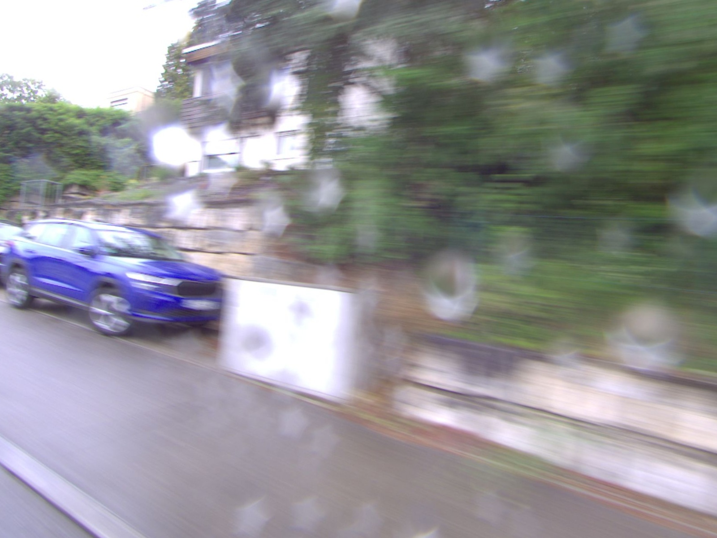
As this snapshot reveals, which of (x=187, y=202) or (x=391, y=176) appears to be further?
(x=187, y=202)

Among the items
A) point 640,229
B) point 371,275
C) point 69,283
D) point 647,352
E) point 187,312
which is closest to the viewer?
point 647,352

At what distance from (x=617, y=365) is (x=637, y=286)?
1435 mm

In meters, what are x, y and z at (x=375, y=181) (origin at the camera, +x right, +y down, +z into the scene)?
(0.22, -1.07, 5.64)

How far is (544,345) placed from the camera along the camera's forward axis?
12.5 ft

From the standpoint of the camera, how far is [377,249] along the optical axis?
604 centimetres

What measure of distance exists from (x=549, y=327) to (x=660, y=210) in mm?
2079

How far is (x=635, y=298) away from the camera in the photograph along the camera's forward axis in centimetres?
444

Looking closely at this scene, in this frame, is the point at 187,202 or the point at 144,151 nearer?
the point at 187,202

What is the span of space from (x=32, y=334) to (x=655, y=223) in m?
8.32

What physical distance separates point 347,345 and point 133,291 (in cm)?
366

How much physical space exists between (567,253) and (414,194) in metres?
2.29

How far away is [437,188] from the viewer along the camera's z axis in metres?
6.05

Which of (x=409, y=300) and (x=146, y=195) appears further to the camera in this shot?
(x=146, y=195)

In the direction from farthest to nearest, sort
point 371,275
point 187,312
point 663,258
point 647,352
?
1. point 187,312
2. point 371,275
3. point 663,258
4. point 647,352

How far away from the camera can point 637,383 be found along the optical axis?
10.9 ft

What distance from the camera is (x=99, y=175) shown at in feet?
57.8

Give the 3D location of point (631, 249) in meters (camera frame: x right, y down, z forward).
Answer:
(3.05, -0.21, 4.80)

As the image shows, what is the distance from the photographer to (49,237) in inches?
319

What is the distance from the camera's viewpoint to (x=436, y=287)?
573cm

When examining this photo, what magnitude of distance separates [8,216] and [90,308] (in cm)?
1215

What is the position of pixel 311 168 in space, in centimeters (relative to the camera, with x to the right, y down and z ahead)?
(-87, -179, 834)

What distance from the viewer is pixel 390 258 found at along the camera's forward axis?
6542 millimetres
